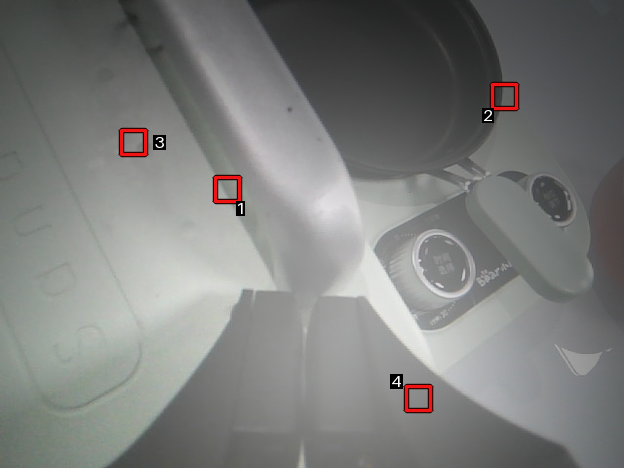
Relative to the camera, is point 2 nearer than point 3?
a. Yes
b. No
b
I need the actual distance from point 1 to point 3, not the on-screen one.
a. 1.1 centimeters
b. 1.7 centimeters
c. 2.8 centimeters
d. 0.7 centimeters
c
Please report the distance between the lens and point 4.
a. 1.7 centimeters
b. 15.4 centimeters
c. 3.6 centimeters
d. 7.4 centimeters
d
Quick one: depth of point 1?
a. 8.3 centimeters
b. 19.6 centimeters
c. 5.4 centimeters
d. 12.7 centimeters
d
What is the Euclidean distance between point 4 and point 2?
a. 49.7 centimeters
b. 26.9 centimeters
b
